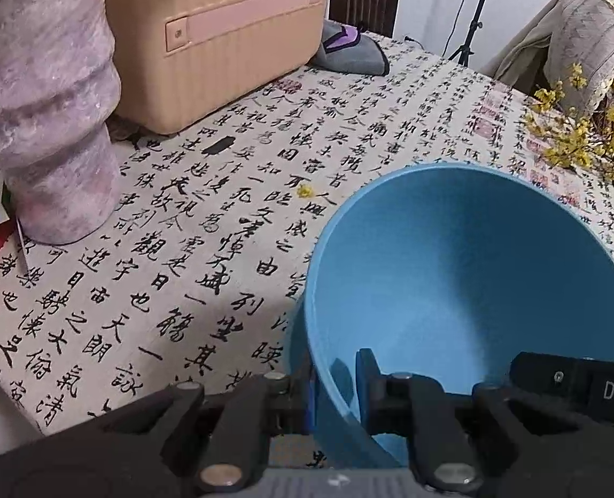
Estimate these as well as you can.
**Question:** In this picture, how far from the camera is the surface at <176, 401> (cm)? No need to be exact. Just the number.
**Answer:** 8

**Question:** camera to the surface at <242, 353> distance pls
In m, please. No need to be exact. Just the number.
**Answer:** 0.27

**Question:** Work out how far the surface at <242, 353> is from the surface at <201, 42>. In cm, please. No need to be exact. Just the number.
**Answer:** 30

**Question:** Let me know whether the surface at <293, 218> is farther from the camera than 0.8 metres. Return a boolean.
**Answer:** false

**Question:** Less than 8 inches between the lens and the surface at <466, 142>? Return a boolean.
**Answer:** false

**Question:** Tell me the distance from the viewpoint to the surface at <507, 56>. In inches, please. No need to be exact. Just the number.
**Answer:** 43

